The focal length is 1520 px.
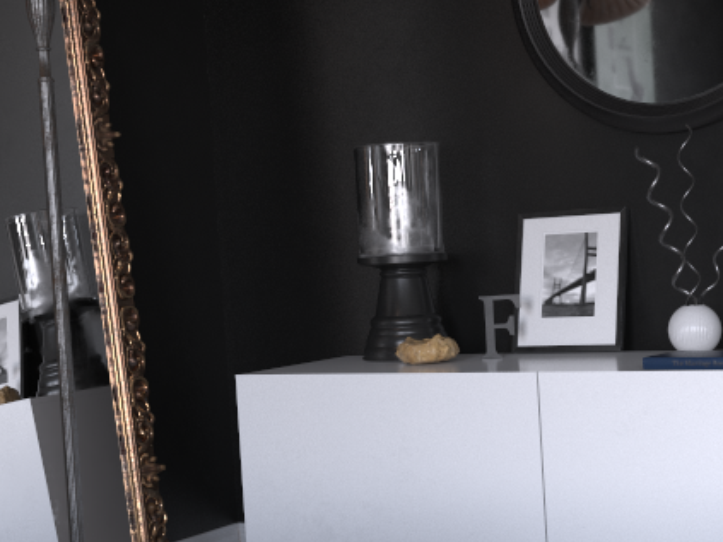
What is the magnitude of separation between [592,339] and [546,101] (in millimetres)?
708

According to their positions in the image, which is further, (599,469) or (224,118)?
(224,118)

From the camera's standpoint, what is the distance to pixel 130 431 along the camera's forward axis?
4368 millimetres

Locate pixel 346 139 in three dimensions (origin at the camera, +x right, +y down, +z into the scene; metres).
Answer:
(-0.05, -0.41, 4.75)

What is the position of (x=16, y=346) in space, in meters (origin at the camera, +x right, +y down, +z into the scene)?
(-0.92, 0.20, 4.07)

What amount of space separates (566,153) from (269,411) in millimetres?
1128

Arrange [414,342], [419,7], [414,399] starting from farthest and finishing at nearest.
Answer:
[419,7], [414,342], [414,399]

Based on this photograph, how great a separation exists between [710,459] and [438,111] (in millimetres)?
1538

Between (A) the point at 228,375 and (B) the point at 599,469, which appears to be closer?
(B) the point at 599,469

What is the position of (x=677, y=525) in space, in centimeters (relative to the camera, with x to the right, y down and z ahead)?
(74, 60, 352)

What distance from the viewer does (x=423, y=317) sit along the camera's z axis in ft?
14.3

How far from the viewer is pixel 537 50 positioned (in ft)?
14.2

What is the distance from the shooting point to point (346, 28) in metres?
4.73

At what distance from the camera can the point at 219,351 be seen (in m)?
5.01

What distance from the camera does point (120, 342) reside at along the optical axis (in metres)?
4.38

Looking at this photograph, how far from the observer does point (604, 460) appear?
3.62 metres

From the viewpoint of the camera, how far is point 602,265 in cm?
424

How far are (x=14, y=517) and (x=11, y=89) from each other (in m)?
1.15

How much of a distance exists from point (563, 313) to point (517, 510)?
2.41ft

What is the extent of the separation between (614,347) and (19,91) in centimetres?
178

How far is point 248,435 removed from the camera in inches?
165

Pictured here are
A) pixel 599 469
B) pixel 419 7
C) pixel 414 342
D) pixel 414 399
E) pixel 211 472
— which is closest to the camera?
pixel 599 469

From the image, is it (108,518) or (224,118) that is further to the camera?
(224,118)
